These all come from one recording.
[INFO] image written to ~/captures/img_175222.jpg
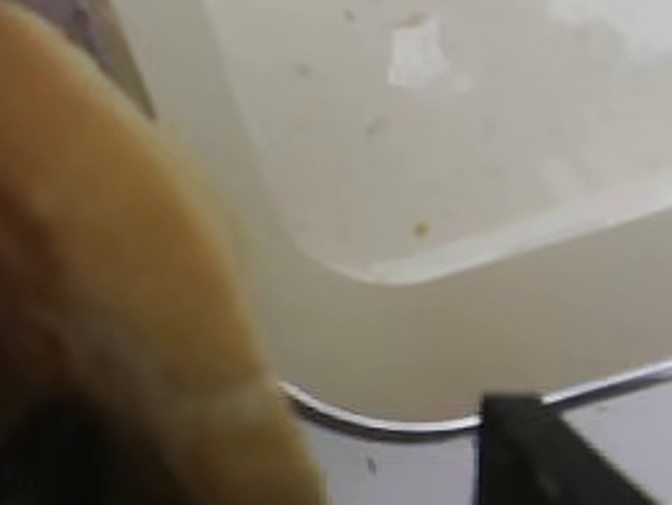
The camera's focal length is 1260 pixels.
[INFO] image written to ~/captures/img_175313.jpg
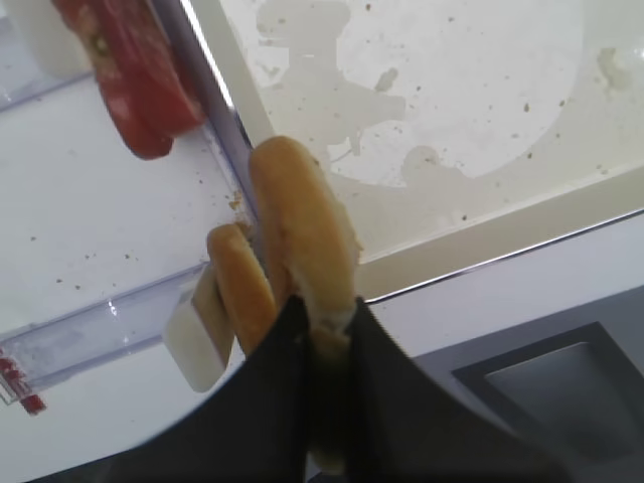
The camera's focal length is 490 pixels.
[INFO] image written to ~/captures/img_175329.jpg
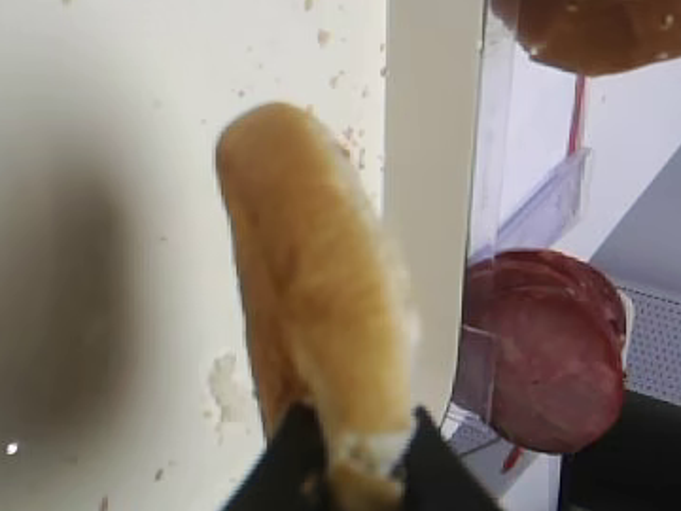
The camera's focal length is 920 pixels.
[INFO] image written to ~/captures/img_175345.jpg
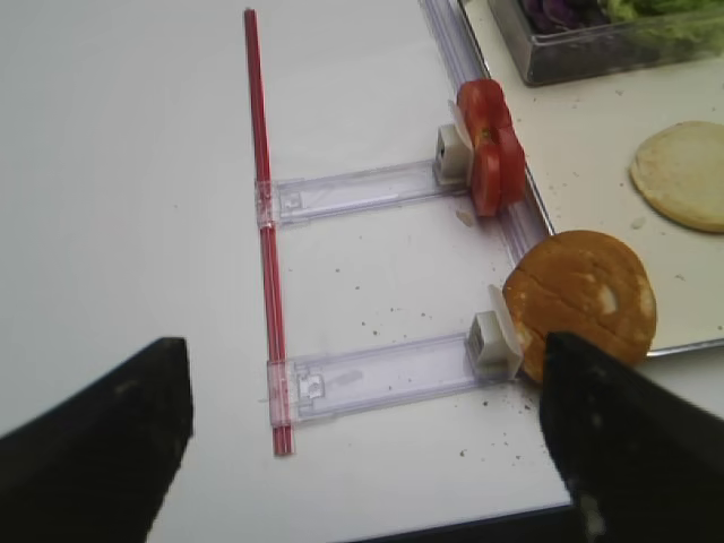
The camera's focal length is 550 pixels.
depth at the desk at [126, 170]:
0.432 m
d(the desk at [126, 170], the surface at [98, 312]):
0.121 m
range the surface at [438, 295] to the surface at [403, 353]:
0.046 m
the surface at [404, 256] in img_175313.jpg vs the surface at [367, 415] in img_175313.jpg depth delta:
0.186 m
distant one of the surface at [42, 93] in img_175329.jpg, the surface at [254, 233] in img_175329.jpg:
the surface at [42, 93] in img_175329.jpg
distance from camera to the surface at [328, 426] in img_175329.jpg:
0.098 m
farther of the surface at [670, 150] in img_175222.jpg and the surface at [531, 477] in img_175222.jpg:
the surface at [670, 150] in img_175222.jpg
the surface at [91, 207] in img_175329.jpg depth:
0.165 m
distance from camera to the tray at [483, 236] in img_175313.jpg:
0.247 m
